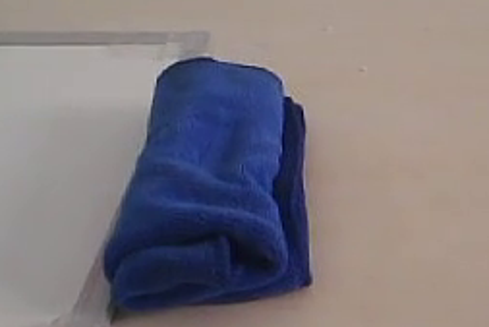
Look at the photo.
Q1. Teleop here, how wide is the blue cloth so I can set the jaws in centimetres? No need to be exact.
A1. 8 centimetres.

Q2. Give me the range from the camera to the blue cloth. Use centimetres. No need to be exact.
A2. 38 centimetres.

